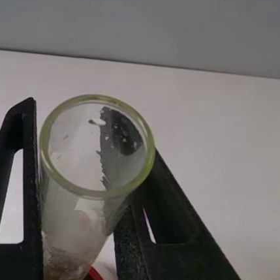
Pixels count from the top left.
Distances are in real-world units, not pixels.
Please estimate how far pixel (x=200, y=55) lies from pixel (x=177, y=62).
22 mm
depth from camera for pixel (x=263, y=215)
300 mm
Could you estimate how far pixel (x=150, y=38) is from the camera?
297 mm
